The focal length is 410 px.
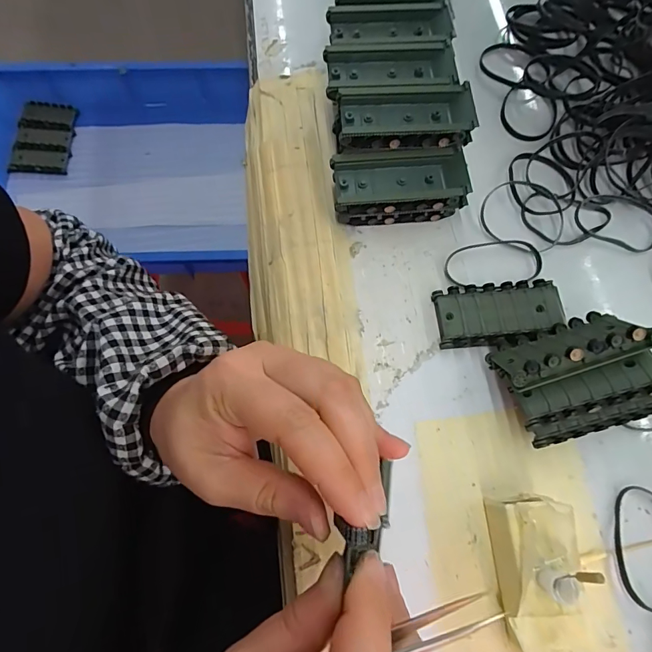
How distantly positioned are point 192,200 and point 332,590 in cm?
64.1

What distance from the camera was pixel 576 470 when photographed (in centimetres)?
26.9

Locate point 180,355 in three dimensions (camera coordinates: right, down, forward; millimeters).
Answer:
(-79, 16, 220)

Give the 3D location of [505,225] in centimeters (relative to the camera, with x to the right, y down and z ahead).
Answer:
(14.5, -8.1, 33.0)

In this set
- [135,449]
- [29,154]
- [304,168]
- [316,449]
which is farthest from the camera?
[29,154]

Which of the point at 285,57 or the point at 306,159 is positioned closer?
the point at 306,159

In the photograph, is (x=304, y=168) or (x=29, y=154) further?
(x=29, y=154)

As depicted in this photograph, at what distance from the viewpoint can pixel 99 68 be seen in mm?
657

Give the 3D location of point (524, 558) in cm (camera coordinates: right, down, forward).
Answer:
(10.8, 12.7, 22.3)

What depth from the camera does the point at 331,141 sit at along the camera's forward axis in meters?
0.352

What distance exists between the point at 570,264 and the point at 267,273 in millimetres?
236

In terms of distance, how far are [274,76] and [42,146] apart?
52.7cm

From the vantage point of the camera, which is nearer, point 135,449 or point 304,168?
point 135,449

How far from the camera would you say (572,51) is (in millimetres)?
383

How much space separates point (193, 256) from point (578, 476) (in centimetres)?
49.3

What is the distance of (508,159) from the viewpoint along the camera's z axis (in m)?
0.344

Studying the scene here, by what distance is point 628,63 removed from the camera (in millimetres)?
377

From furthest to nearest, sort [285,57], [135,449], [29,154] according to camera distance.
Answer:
1. [29,154]
2. [285,57]
3. [135,449]

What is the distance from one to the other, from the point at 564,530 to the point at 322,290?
0.206 metres

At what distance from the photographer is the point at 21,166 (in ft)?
2.186

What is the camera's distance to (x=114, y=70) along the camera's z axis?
0.663 meters

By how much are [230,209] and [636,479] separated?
606 millimetres

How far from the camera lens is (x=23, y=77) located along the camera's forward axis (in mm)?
661
